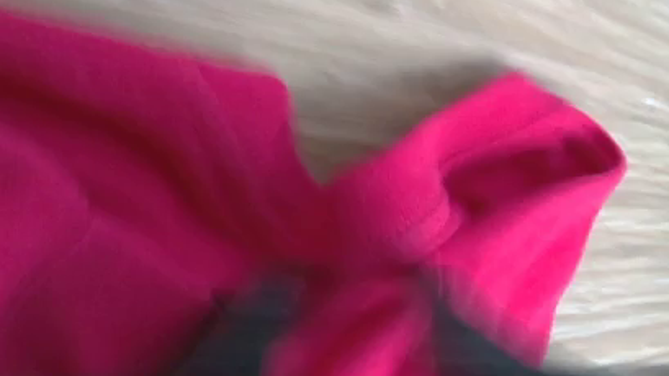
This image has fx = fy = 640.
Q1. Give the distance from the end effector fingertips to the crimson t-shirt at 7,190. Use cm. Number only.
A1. 7.3

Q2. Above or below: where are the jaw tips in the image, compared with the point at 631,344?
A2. above

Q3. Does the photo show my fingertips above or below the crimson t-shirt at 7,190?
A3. below

